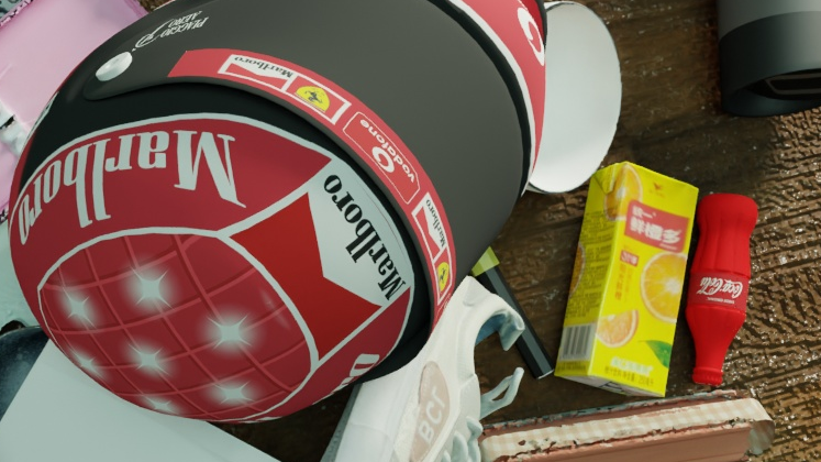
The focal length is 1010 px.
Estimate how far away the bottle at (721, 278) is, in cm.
63.4
